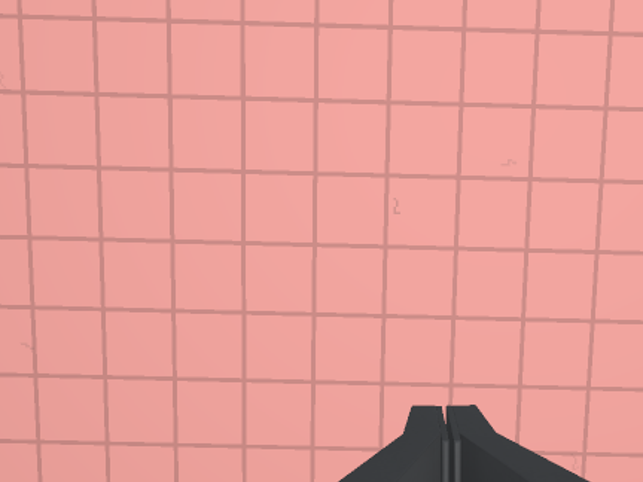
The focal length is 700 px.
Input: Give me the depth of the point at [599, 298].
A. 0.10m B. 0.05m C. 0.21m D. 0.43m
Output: C.
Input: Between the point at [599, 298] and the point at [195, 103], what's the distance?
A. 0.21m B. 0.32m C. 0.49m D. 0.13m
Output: D.
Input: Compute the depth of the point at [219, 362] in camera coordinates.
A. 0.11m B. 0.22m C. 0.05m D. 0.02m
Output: B.
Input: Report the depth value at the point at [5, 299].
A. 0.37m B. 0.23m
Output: B.
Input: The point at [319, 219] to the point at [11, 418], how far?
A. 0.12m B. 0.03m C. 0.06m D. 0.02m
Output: A.
